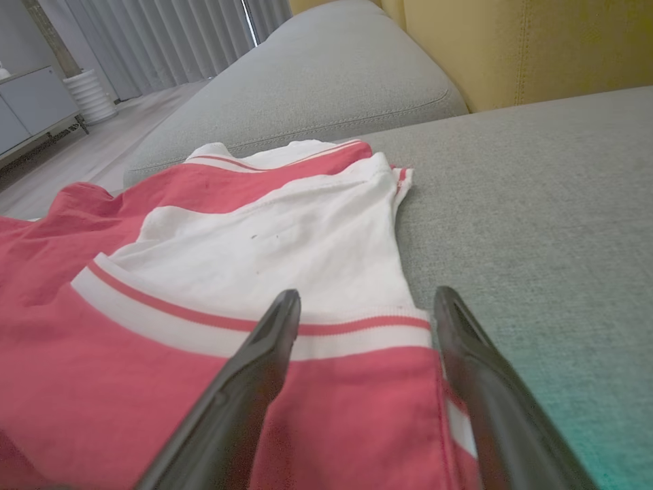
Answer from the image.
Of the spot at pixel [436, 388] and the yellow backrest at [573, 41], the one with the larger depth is the yellow backrest at [573, 41].
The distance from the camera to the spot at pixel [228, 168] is 25.3 cm.
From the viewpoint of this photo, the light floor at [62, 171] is 209.9 cm away.
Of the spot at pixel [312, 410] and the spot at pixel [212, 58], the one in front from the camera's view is the spot at pixel [312, 410].
